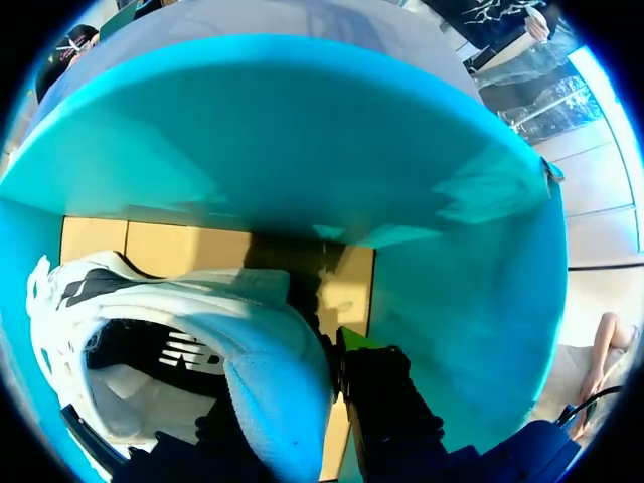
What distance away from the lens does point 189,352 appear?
0.09m

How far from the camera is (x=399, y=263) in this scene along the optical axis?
0.411ft

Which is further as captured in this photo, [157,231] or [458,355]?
[157,231]

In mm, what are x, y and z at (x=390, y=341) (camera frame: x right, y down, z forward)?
(45, 60, 120)

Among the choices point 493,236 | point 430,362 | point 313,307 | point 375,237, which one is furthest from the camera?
point 313,307

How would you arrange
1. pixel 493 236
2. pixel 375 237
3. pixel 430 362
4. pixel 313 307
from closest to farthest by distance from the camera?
pixel 493 236, pixel 430 362, pixel 375 237, pixel 313 307

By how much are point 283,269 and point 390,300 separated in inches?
3.03

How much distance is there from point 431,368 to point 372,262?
96 millimetres

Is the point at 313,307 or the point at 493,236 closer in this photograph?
the point at 493,236

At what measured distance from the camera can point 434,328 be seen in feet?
0.28

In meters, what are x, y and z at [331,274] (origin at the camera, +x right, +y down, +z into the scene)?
(0.008, 0.021, 0.155)

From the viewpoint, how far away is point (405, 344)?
0.344 feet

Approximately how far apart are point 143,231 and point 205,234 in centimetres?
6.2

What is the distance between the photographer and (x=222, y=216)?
10.7 cm

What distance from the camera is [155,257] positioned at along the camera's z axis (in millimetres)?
132

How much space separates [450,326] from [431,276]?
2.8cm

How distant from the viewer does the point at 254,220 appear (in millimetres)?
111

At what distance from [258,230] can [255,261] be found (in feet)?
0.07

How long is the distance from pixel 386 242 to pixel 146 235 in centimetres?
18.5

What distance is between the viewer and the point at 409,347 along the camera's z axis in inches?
3.94

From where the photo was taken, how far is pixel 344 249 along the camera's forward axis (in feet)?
0.52

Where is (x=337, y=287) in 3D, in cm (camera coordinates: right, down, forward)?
(1.3, 3.0, 15.6)
